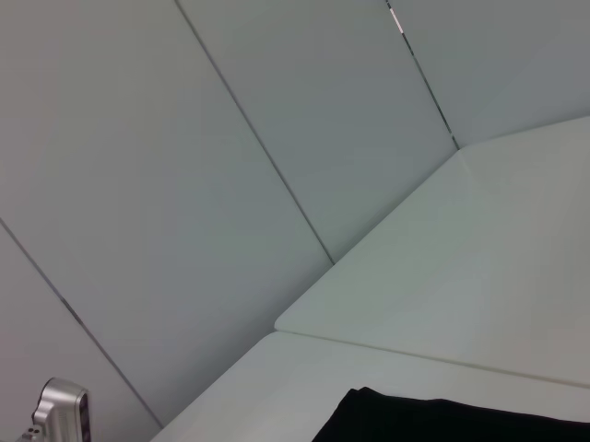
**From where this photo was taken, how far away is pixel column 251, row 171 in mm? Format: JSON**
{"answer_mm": 944}

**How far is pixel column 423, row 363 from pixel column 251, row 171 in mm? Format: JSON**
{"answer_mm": 472}

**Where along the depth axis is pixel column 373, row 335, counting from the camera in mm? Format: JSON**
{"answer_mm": 704}

